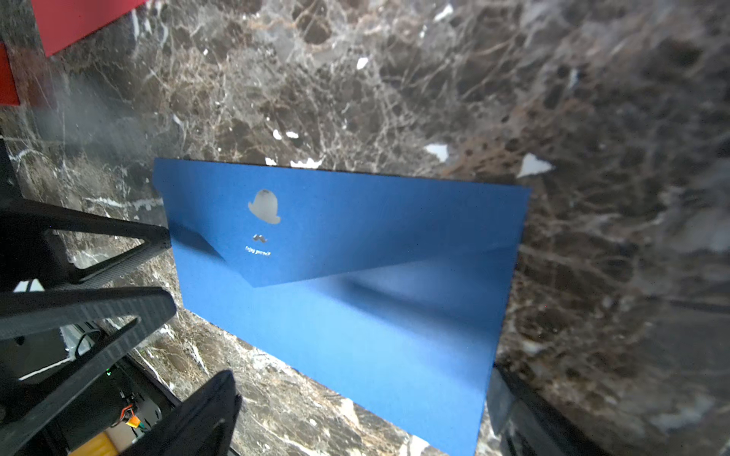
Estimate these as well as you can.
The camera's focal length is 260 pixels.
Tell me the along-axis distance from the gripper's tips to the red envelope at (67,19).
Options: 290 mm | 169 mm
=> 169 mm
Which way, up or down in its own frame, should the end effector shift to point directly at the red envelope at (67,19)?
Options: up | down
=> up
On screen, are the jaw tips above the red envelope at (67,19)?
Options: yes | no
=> no
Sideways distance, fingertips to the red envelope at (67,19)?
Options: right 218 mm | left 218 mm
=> left 218 mm
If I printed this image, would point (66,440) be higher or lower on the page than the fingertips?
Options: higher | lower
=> lower
